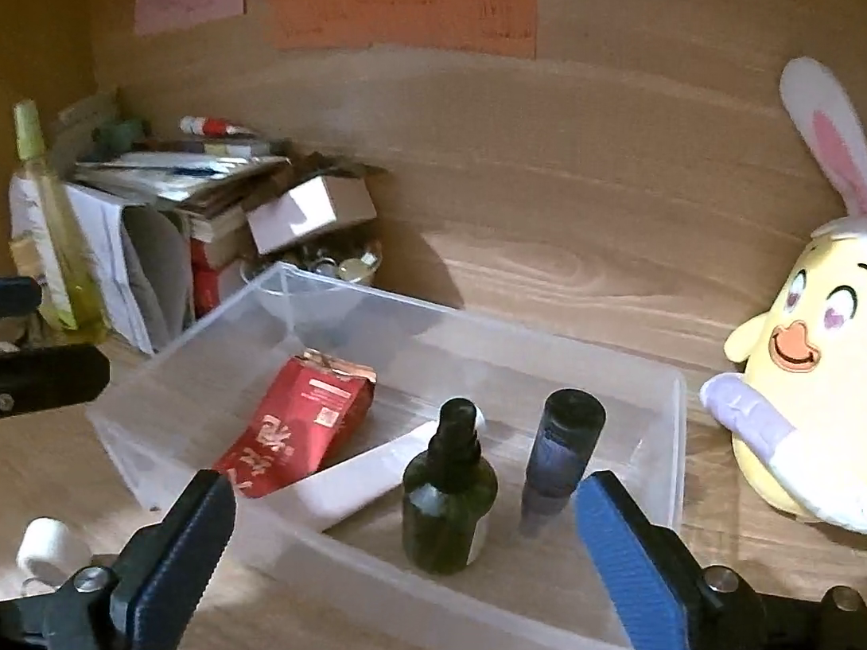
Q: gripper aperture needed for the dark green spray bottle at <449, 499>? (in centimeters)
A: Somewhere near 4.1 cm.
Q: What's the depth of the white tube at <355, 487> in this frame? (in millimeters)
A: Around 253 mm.
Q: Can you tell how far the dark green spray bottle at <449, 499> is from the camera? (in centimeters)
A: Maybe 19.6 cm.
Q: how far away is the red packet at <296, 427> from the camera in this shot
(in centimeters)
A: It's about 27.8 cm away.
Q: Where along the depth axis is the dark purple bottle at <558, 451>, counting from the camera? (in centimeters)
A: Roughly 18.6 cm.
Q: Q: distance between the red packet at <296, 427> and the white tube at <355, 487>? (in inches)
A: It comes to 2.1 in.
